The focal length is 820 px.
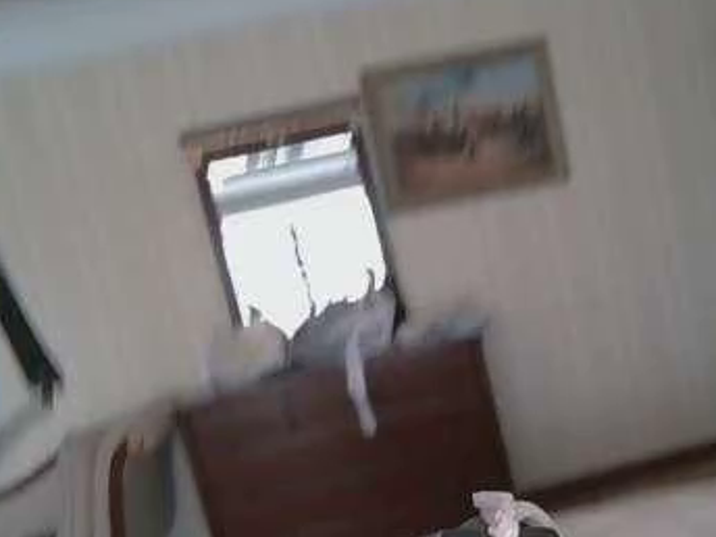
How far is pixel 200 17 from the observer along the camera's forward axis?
11.737 ft

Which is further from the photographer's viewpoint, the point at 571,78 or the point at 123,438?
the point at 571,78

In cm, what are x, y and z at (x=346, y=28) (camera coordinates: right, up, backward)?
(-3.8, 100.2, -358.8)

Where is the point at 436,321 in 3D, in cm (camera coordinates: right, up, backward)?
(30.3, -20.6, -313.9)

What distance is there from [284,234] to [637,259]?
5.130 ft

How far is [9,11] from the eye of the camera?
3.526 m

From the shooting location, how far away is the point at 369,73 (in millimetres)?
3578

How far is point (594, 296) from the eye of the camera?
3.595 m

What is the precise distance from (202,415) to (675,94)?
2440 millimetres

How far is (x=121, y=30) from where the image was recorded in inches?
140.64

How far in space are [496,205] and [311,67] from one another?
97.2 cm

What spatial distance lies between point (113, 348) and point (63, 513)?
840mm

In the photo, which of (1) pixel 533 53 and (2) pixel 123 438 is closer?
(2) pixel 123 438

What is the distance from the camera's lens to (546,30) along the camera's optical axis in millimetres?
3601

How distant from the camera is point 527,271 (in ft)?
11.784

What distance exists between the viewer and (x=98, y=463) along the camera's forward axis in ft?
9.230

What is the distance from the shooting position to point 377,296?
3209 mm

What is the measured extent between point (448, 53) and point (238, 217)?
1.135 m

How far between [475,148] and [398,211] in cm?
42.9

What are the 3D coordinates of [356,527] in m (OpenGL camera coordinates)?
(-0.004, -0.987, -3.062)

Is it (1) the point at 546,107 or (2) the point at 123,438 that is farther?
(1) the point at 546,107
